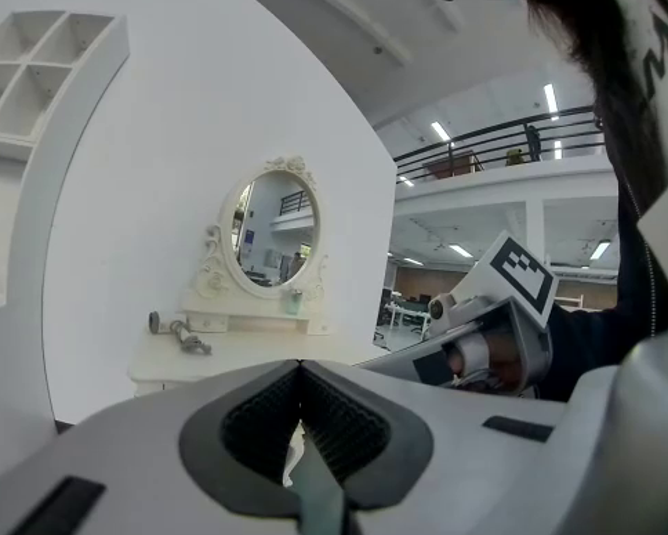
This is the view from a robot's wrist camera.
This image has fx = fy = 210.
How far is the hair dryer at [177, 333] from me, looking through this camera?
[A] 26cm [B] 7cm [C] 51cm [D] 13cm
C
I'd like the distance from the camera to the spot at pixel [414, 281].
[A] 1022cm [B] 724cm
B
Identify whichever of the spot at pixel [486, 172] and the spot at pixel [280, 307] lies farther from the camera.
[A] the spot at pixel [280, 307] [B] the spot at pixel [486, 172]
B
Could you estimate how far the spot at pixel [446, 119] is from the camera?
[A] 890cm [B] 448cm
B
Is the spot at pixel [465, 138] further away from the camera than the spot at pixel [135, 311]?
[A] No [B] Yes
B
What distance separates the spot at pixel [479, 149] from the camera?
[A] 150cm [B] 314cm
B
